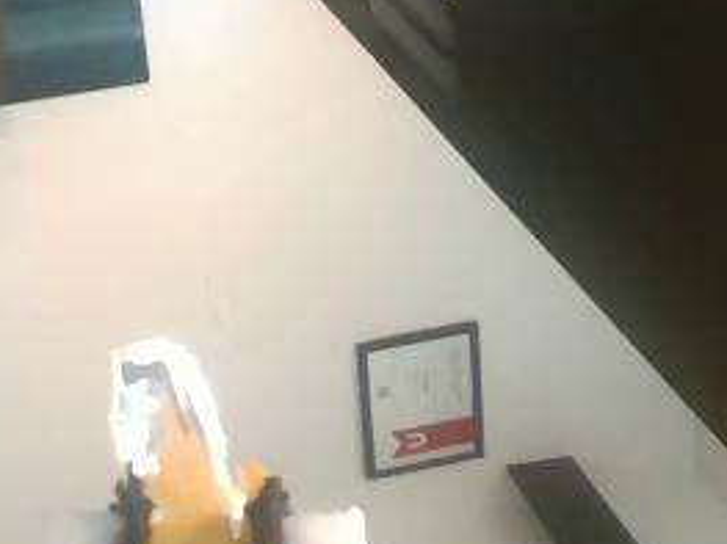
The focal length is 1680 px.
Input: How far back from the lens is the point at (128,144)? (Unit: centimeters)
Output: 377.9 centimeters from the camera.
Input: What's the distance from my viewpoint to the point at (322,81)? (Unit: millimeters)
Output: Depth: 3895 millimeters.
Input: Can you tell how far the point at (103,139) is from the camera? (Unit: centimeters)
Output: Around 375.1 centimeters.
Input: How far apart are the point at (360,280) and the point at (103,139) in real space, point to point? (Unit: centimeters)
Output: Roughly 83.1 centimeters in a straight line.
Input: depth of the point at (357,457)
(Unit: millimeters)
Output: It's about 4588 millimeters away.
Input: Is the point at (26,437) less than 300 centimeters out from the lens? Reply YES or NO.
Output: NO
